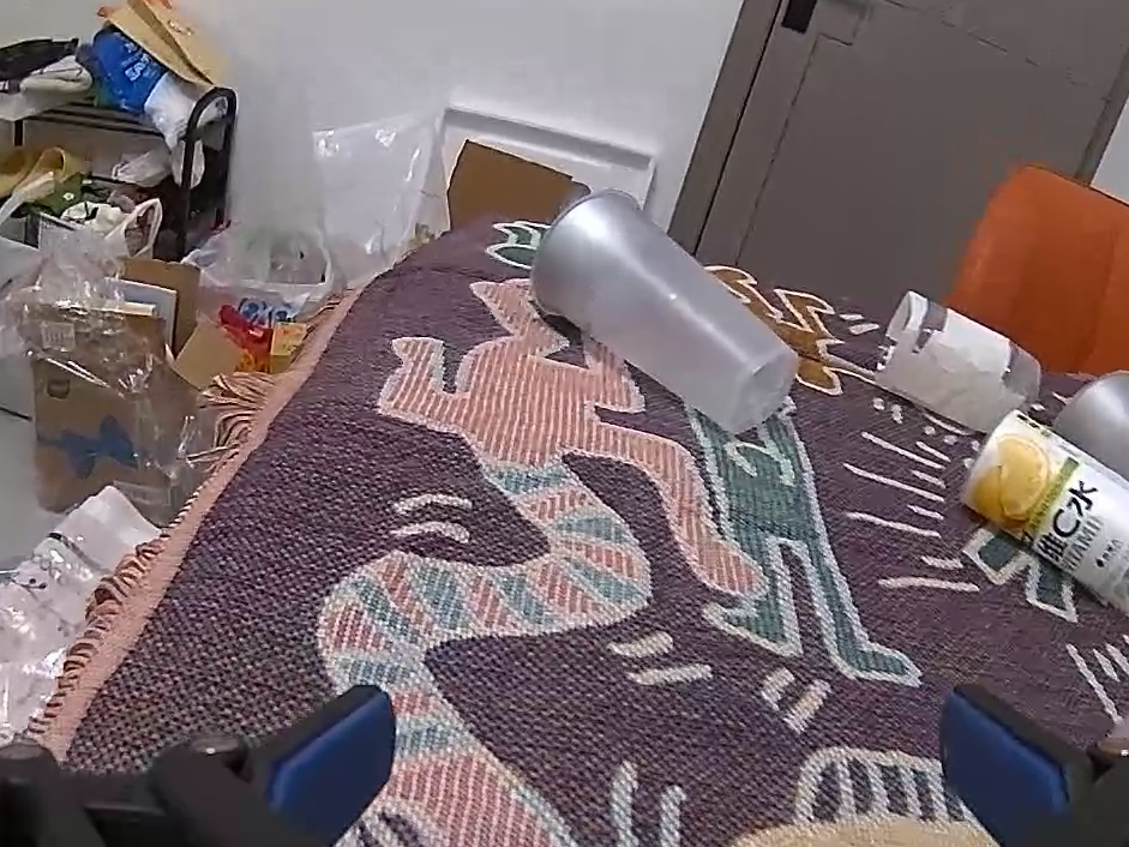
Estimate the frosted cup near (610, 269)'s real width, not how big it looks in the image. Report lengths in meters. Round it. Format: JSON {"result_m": 0.07}
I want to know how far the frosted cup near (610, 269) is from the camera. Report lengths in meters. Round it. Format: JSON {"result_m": 0.49}
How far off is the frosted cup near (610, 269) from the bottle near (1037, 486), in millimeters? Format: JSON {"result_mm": 261}
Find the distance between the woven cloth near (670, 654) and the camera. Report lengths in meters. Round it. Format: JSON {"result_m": 0.33}
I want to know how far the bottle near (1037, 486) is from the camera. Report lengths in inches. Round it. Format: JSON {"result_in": 18}
